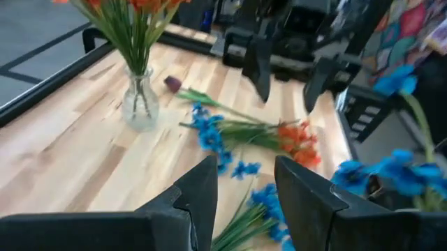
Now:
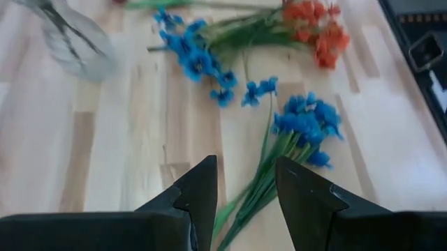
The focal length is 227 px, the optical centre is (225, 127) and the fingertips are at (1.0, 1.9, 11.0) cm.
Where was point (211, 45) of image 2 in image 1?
[222, 132]
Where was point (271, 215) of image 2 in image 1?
out of view
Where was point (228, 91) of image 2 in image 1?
[224, 165]
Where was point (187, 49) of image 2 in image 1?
[207, 128]
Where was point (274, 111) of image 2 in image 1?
[252, 188]
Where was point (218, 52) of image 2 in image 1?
[226, 139]
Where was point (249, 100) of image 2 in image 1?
[237, 174]
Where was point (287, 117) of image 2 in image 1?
[260, 194]
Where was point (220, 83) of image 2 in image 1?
[220, 157]
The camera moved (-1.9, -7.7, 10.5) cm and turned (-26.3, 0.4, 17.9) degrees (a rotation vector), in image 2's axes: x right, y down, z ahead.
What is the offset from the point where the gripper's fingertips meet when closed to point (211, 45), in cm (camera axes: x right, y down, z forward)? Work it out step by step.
Same point in image 1: (222, 132)
Lens distortion: small
Corrected for the turn = (222, 132) rotated by (26.3, -0.4, -17.9) degrees = (204, 24)
Parallax in y = 24 − 45 = -21 px
Pixels from centre = 24 − 127 = -103 px
Depth = (focal length × move down − pixels from centre × move ahead) ÷ parallax = (227 × (-7.7) − (-103) × 10.5) ÷ (-21) = (-1747.9 − (-1081.5)) ÷ (-21) = -666.4 ÷ (-21) = 31.7 cm
Right of the camera = (x − centre x) × depth ÷ focal length = (211 − 225) × 31.7 ÷ 227 = -2.0 cm
Down from the camera = (y − centre y) × depth ÷ focal length = (45 − 127) × 31.7 ÷ 227 = -11.5 cm
Offset = (right, down, depth) − fingertips = (-2.0, -11.5, 31.7) − (1.0, 1.9, 11.0) = (-3.0, -13.4, 20.7) cm
Between the fingers? no
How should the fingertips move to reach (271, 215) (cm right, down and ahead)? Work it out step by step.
Same point in image 1: out of view, so can't triangulate
Depth ≈ 28.0 cm
Right of the camera = (x − centre x) × depth ÷ focal length = (271 − 225) × 28.0 ÷ 227 = 5.7 cm
Down from the camera = (y − centre y) × depth ÷ focal length = (215 − 127) × 28.0 ÷ 227 = 10.9 cm
Offset = (right, down, depth) − fingertips = (5.7, 10.9, 28.0) − (1.0, 1.9, 11.0) = (4.7, 9.0, 17.0) cm
Between the fingers? no
